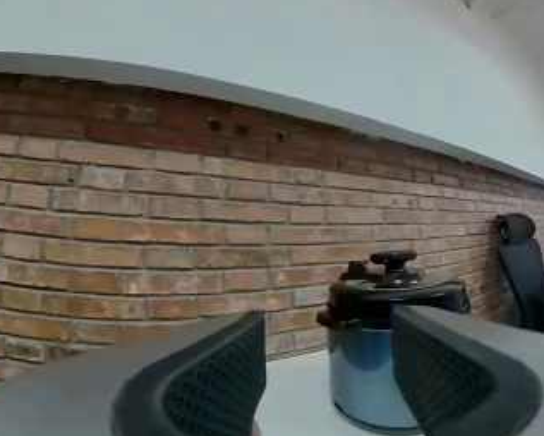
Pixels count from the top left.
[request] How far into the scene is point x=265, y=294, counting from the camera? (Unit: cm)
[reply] 67.6
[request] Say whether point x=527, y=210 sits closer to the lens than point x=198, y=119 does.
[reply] no
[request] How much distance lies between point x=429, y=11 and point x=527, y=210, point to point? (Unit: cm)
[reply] 154.4
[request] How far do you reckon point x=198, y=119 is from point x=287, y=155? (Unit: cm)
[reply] 27.1
